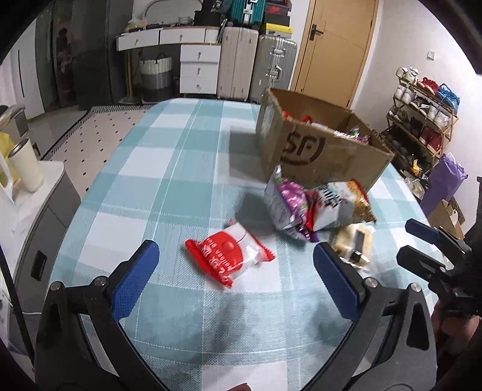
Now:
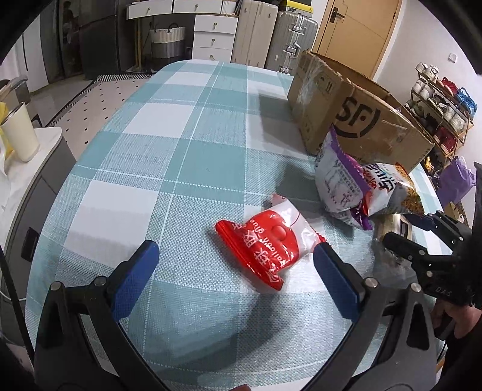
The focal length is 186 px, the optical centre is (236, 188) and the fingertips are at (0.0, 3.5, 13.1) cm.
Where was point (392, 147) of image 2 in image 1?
[346, 166]
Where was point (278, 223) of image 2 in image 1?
[227, 240]
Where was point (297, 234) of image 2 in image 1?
[242, 248]
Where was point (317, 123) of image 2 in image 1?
[270, 157]
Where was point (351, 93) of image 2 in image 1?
[293, 129]
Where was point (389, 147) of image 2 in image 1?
[343, 166]
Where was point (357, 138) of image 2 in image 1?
[308, 164]
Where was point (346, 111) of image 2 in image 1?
[292, 144]
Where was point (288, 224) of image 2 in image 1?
[236, 241]
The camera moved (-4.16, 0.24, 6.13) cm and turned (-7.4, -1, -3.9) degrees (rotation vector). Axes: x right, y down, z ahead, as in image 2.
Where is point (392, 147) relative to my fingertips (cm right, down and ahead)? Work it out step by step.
Match in image 1: (346, 166)
Lens distortion: too large to triangulate
Estimated depth ≈ 19.4 cm
Right of the camera ≈ 22.7 cm
Down from the camera ≈ -6.0 cm
From the fingertips = (right, down, depth) - fingertips = (22.7, -6.0, 19.4) - (0.0, 3.5, 13.1) = (22.7, -9.5, 6.3) cm
Between the fingers? no
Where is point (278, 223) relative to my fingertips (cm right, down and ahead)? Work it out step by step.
Match in image 1: (227, 240)
Lens distortion: small
With the camera's turn undone = (227, 240) rotated by (7.4, 1, 3.9) degrees = (228, 214)
Disparity in x = 228 - 278 = -50 px
Pixels from centre = 228 - 236 = -8 px
Depth = (focal length · move right - pixels from centre · move ahead) / disparity = (186 · (-4.16) - (-8) · 6.13) / (-50) = (-773.76 - (-49.04)) / (-50) = -724.72 / (-50) = 14.5 cm
Right of the camera = (x - centre x) · depth / focal length = (278 - 236) · 14.5 / 186 = 3.3 cm
Down from the camera = (y - centre y) · depth / focal length = (223 - 188) · 14.5 / 186 = 2.7 cm
From the fingertips = (right, down, depth) - fingertips = (3.3, 2.7, 14.5) - (0.0, 3.5, 13.1) = (3.3, -0.8, 1.4) cm
Between the fingers? no
